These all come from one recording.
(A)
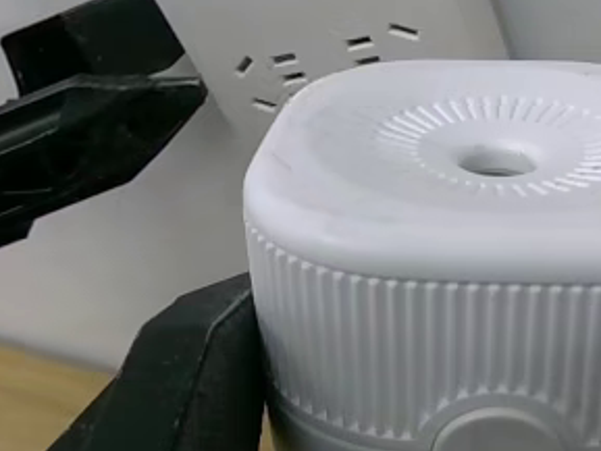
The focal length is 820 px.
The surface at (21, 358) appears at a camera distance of 0.566 m.
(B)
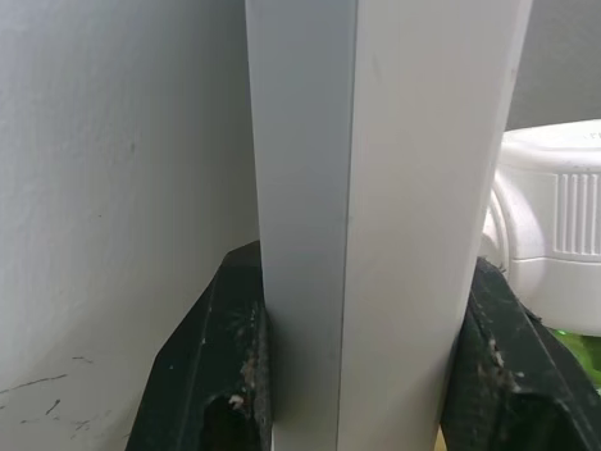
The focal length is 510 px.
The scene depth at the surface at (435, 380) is 0.071 m.
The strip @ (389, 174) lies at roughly 0.056 m from the camera.
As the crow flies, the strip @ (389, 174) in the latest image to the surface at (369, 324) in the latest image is 0.020 m.
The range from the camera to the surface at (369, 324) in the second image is 0.063 m.
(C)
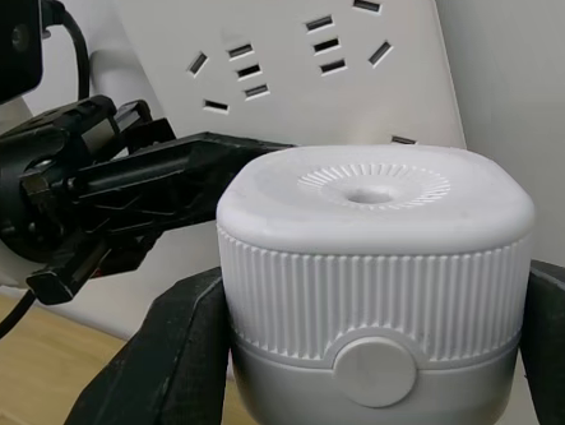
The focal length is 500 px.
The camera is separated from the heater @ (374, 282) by 0.074 m.
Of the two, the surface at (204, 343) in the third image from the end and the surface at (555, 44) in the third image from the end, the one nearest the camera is the surface at (204, 343) in the third image from the end.
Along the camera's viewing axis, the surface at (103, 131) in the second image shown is 0.084 m out.
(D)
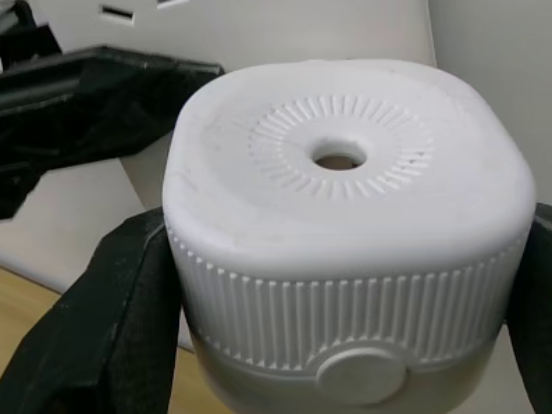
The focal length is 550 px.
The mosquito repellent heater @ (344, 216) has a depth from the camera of 0.075 m.
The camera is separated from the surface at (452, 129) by 0.091 m.
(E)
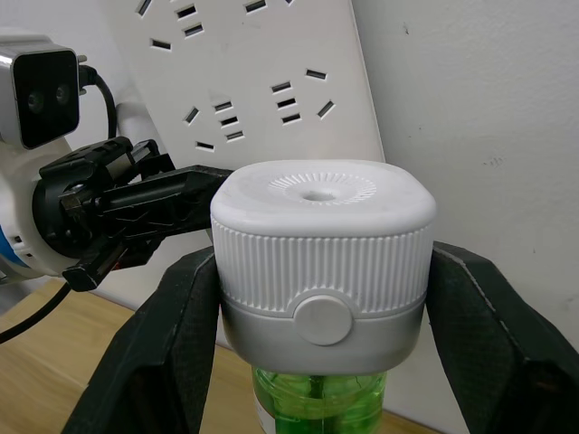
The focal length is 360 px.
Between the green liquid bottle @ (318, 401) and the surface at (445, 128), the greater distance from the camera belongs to the surface at (445, 128).
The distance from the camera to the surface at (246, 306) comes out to 0.082 m.
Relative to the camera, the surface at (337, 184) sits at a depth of 0.100 m.
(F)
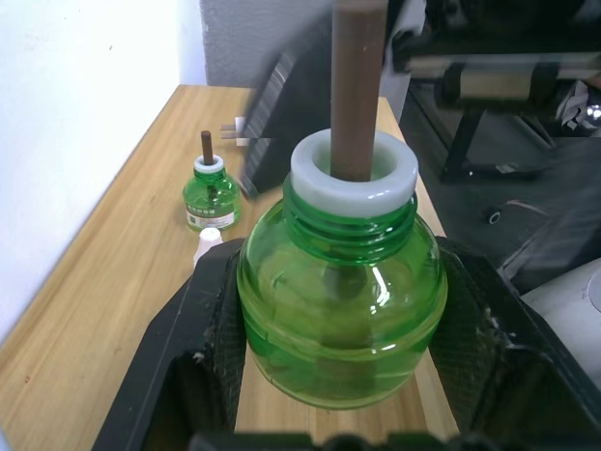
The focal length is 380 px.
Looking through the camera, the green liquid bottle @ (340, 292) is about 0.067 m away.
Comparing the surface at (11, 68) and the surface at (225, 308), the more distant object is the surface at (11, 68).
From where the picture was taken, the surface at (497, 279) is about 0.070 m away.
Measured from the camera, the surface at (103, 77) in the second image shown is 0.081 m away.
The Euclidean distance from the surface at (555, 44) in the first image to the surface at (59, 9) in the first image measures 0.190 m.
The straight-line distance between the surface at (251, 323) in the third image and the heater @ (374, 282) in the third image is 0.023 m.
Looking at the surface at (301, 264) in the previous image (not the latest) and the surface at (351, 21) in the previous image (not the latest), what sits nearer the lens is the surface at (301, 264) in the previous image (not the latest).
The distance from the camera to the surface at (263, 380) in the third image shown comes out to 0.085 m.
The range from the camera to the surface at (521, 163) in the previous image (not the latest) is 0.154 m.
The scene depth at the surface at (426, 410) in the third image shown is 0.079 m.
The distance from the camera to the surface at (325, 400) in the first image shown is 0.083 m.
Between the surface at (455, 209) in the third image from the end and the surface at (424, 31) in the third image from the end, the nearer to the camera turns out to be the surface at (455, 209) in the third image from the end.
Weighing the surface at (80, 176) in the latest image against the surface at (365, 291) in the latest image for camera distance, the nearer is the surface at (365, 291) in the latest image.
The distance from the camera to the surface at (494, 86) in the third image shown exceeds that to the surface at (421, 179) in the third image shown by 0.070 m.
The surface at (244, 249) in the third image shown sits 0.080 m from the camera.
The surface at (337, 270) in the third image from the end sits 0.071 m from the camera.
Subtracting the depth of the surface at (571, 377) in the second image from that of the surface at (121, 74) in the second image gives 0.023 m.
